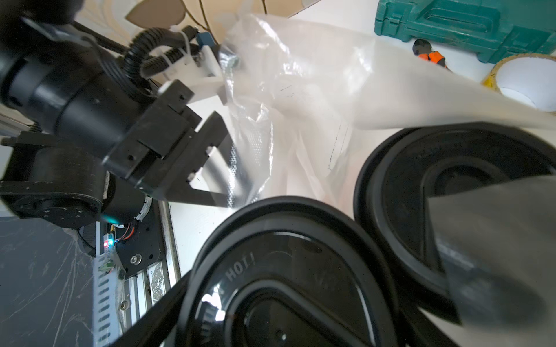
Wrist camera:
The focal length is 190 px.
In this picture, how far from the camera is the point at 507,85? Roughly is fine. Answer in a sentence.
It's about 11 inches away.
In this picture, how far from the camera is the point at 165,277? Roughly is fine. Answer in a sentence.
It's about 11 inches away.
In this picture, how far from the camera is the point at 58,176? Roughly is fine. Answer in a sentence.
It's about 8 inches away.
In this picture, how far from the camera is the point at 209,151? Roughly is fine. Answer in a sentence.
It's about 7 inches away.
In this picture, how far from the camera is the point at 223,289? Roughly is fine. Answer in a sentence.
It's about 3 inches away.
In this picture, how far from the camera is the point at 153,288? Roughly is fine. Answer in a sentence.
It's about 11 inches away.
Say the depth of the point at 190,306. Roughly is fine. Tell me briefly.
Around 3 inches.
